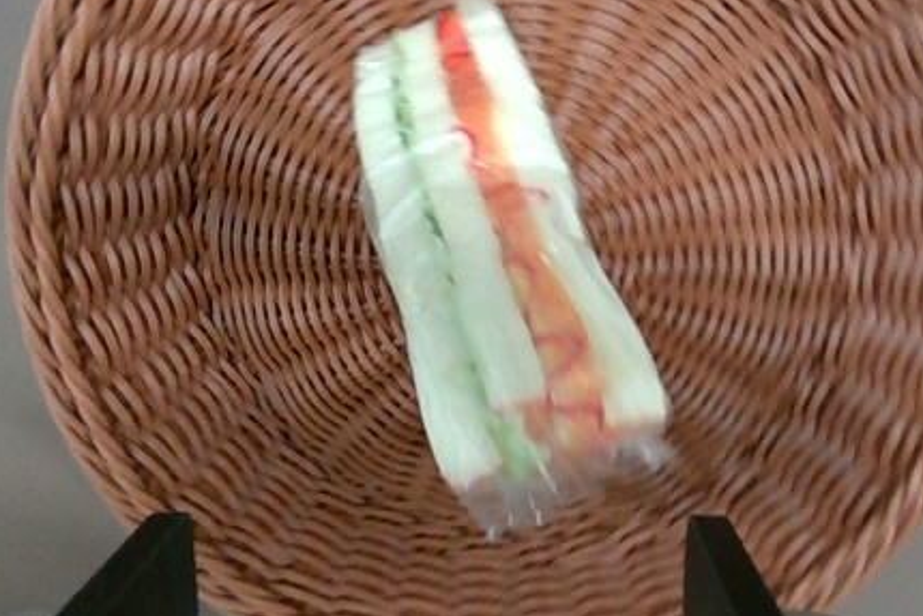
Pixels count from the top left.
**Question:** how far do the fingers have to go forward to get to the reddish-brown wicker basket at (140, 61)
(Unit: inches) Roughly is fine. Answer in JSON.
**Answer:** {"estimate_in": 4}

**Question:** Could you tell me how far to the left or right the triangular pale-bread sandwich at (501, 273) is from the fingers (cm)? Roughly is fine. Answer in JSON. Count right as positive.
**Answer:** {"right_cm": 1}

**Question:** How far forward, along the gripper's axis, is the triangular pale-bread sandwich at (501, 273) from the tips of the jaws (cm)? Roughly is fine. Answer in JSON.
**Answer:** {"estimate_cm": 2}

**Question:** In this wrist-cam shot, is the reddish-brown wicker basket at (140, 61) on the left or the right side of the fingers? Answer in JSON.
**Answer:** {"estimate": "left"}

